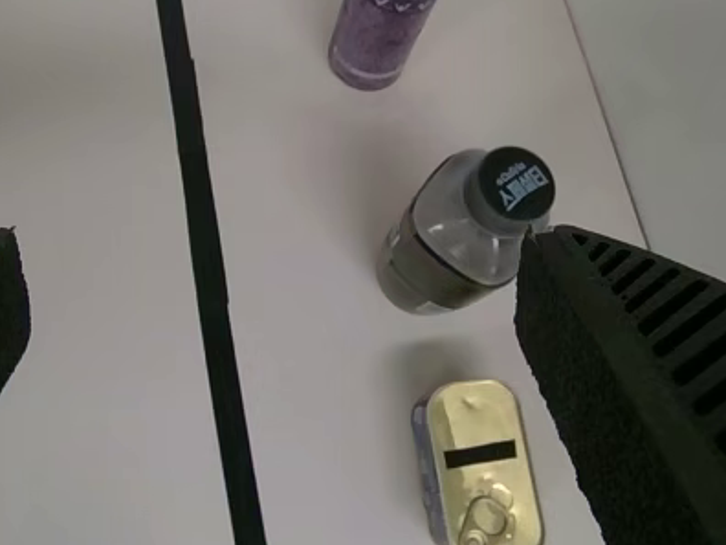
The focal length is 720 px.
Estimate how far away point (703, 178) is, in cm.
46.0
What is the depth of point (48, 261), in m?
0.45
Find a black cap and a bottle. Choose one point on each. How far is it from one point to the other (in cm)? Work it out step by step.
Black cap: at (516, 184), depth ≈ 33.3 cm
Bottle: at (451, 250), depth ≈ 36.0 cm
Offset across the image ≈ 4.1 cm
Depth offset = 36.0 - 33.3 = 2.7 cm
Straight-line distance = sqrt(offset across the image^2 + depth offset^2) = sqrt(4.1^2 + 2.7^2) = 4.9 cm
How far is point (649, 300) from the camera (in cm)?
9.0
